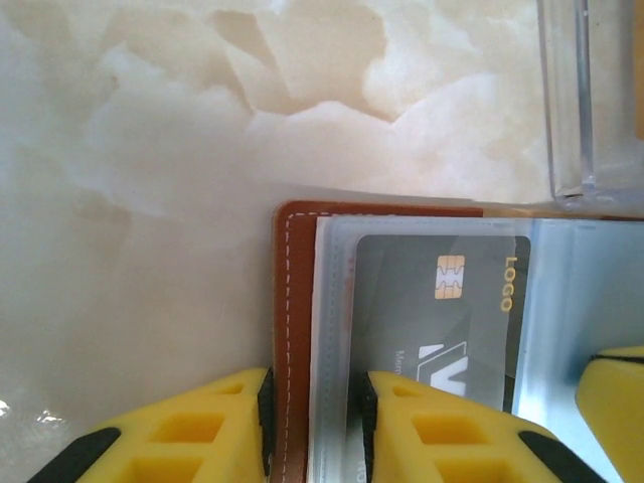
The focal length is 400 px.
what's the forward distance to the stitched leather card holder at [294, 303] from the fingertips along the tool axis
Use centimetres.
0.5 centimetres

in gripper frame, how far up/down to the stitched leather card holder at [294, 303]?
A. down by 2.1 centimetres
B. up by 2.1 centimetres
B

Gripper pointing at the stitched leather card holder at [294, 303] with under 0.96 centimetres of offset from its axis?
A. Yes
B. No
B

